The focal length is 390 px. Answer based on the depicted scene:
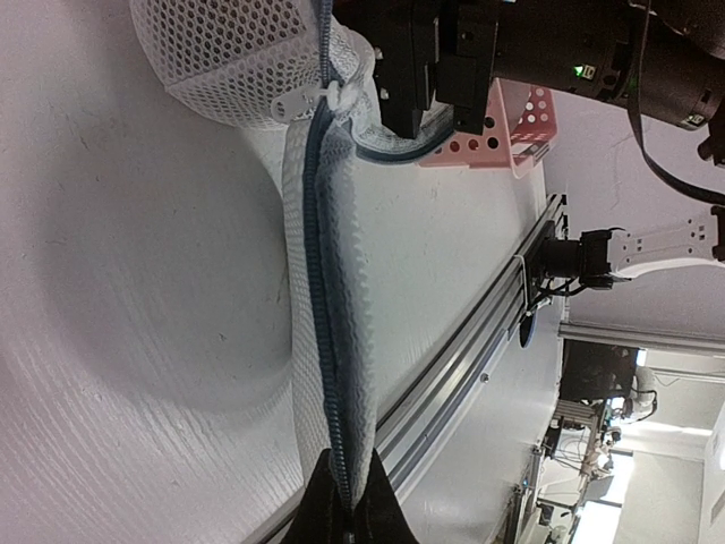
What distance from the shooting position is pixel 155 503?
0.150m

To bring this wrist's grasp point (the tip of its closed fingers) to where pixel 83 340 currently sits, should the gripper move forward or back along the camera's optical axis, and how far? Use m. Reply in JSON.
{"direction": "forward", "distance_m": 0.035}

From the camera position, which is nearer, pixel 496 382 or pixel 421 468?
pixel 421 468

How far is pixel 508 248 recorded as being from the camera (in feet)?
1.625

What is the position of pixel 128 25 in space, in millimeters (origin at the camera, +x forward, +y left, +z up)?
(127, 99, 106)

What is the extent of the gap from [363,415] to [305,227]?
0.039 meters

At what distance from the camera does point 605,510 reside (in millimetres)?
3319

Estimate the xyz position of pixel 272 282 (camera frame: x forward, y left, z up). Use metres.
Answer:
(0.203, 0.043, -0.009)

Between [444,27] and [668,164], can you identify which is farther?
[668,164]

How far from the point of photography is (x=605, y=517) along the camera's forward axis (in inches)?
128.92

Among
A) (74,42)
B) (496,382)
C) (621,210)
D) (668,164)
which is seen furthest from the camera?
(621,210)

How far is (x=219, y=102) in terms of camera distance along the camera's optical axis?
14.5 cm

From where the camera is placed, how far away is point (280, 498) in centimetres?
21.3

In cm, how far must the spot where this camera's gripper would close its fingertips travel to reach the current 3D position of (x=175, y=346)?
10.6

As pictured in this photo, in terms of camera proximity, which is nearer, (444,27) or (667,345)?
(444,27)

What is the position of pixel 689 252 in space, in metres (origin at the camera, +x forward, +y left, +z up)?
(0.323, -0.381, 0.016)

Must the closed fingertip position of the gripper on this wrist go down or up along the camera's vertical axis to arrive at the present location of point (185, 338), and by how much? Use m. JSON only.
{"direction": "up", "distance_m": 0.019}

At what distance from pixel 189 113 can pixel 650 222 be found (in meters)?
0.782

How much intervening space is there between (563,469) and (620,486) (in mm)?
1869

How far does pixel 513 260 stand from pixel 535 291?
0.274 ft

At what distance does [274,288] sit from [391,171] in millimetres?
131

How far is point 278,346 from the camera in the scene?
20.8 cm

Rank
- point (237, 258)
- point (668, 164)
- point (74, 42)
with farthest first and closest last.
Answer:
point (668, 164), point (237, 258), point (74, 42)

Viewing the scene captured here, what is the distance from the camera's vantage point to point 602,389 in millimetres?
1731

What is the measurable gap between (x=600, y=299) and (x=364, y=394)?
0.842 metres

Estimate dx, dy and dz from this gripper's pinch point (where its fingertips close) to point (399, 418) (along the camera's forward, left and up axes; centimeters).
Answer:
(19.9, -3.8, -6.9)

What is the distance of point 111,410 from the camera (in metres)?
0.136
